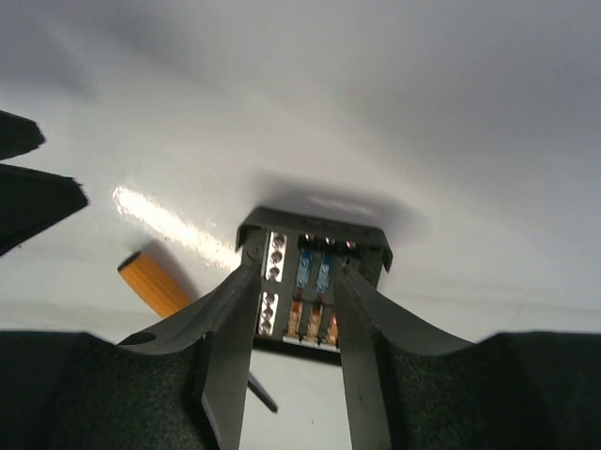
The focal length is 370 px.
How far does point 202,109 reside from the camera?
0.220 m

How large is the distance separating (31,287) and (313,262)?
0.725 ft

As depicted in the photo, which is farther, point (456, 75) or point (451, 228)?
point (451, 228)

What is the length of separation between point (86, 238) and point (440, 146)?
242 millimetres

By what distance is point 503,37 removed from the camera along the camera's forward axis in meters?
0.192

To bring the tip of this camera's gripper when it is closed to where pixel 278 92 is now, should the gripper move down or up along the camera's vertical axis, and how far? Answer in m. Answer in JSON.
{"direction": "up", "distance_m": 0.096}

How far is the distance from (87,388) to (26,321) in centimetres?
32.2

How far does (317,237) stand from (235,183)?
65 mm

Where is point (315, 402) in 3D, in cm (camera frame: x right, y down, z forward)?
(1.0, 13.6, 28.5)

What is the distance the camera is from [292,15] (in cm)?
19.9

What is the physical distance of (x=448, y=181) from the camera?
219 millimetres

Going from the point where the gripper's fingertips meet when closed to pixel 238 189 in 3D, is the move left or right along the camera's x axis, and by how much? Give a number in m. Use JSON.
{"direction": "left", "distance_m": 0.036}

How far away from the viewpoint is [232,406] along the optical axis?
0.094 m

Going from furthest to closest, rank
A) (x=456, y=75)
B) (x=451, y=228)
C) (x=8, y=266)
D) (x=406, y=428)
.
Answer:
(x=8, y=266), (x=451, y=228), (x=456, y=75), (x=406, y=428)

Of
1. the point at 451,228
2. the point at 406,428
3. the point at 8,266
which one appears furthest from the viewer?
the point at 8,266

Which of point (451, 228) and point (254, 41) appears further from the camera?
point (451, 228)

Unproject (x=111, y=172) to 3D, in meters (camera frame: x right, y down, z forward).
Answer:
(-0.125, -0.036, 0.239)

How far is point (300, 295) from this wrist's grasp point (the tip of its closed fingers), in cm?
7.8

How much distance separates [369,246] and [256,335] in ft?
0.312

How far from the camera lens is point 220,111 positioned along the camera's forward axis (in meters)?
0.219

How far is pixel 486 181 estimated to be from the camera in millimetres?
217

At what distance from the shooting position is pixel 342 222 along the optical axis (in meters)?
0.231

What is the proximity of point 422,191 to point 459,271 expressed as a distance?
6.0 centimetres

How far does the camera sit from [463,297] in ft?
0.799

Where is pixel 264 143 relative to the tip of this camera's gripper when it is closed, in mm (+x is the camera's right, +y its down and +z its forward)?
(-18, -69, 74)

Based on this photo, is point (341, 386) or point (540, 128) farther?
point (341, 386)

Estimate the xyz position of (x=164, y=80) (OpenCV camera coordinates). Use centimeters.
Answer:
(-8.2, -8.7, 21.7)
